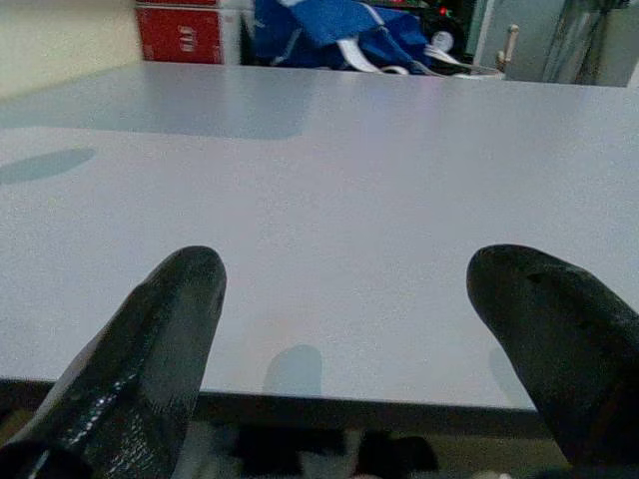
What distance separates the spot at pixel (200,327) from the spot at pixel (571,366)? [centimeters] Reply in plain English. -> The actual distance between the spot at pixel (200,327) and the spot at pixel (571,366) is close to 7.2 cm.
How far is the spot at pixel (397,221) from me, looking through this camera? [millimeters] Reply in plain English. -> The distance between the lens and the spot at pixel (397,221) is 248 mm.
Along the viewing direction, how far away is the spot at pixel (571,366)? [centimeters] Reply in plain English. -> The depth of the spot at pixel (571,366) is 7.1 cm.
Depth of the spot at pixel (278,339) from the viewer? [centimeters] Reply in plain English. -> The spot at pixel (278,339) sits 16.3 cm from the camera.
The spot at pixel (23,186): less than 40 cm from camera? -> Yes.
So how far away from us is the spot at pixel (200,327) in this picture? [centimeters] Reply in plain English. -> The range from the camera to the spot at pixel (200,327) is 8.6 cm.
